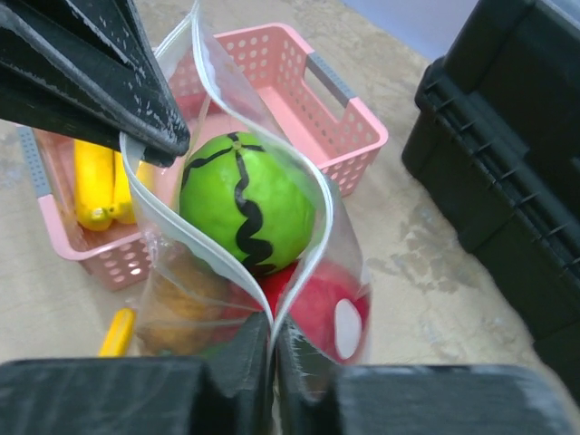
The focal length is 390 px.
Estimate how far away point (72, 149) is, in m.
0.414
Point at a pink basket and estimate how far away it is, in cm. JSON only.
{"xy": [335, 130], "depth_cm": 42.8}
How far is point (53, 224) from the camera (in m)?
0.280
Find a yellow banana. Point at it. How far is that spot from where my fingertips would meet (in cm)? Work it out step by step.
Where the fingertips would meet: at (270, 319), depth: about 14.6 cm
Yellow banana: at (92, 159), depth: about 36.4 cm
Ahead = object depth - fingertip depth = 36.4 - 14.6 = 21.8 cm
Right of the fingertips: about -16.9 cm
Down from the fingertips: about -9.5 cm
Distance = sqrt(ahead^2 + right^2 + down^2) = sqrt(21.8^2 + (-16.9)^2 + (-9.5)^2) = 29.2 cm
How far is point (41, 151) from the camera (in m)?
0.323
